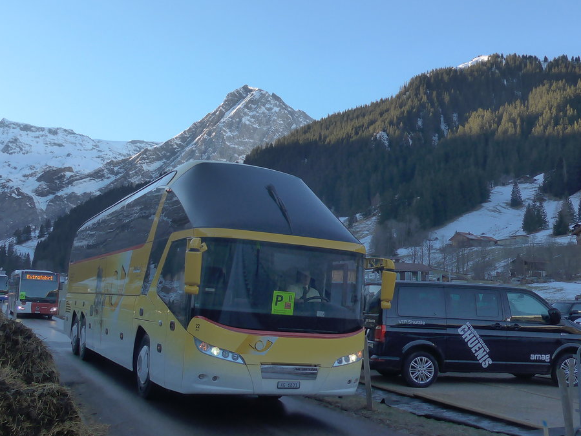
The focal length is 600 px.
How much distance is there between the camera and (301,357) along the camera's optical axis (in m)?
7.41

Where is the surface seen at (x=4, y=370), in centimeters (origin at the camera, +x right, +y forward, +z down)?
(-280, 569, 150)

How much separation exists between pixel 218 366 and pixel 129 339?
314 centimetres

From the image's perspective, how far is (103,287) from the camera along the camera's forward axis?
12298 mm

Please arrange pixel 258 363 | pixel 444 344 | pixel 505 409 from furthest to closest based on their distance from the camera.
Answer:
pixel 444 344 → pixel 505 409 → pixel 258 363

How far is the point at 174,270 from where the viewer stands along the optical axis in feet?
26.7

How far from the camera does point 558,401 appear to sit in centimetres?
1025

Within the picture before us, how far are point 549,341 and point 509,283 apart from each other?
62688 millimetres

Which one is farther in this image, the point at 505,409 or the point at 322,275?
the point at 505,409

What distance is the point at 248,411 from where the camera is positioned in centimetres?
864

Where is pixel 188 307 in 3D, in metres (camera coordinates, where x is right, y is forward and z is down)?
(-1.28, 7.36, 1.12)

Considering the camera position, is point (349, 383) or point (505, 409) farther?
point (505, 409)

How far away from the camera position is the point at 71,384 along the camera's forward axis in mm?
10202

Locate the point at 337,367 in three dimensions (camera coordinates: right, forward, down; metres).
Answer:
(0.59, 7.66, 1.92)

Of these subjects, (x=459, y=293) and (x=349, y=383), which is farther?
(x=459, y=293)

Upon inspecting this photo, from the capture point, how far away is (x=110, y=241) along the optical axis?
12607 millimetres

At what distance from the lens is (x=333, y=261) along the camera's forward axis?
8.02 meters

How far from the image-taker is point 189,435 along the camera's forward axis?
276 inches

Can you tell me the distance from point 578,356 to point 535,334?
5.71 meters

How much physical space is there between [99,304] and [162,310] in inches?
186

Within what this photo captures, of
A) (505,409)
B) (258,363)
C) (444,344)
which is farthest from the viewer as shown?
(444,344)

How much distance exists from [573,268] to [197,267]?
81.2 m

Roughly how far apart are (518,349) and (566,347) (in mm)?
1007
